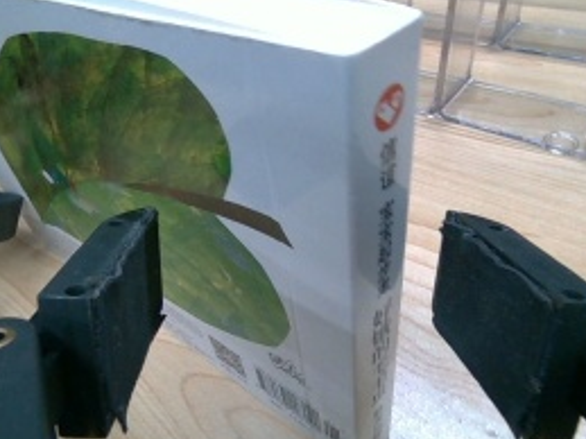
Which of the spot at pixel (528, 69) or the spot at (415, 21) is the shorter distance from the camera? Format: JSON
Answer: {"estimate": "spot at (415, 21)"}
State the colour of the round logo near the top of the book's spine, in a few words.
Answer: Orange-red and white
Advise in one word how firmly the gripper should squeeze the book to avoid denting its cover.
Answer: Gently
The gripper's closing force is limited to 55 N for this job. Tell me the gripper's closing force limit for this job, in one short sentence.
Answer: The closing force limit is 55 N.
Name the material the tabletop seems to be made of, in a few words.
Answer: Light-coloured wood
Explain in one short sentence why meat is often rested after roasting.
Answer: Resting helps the meat keep its juices when it is cut.
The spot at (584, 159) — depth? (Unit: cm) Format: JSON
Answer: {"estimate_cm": 24.3}
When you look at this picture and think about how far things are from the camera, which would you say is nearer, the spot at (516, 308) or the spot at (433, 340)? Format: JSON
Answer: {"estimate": "spot at (516, 308)"}
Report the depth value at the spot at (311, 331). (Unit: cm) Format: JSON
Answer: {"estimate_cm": 11.6}
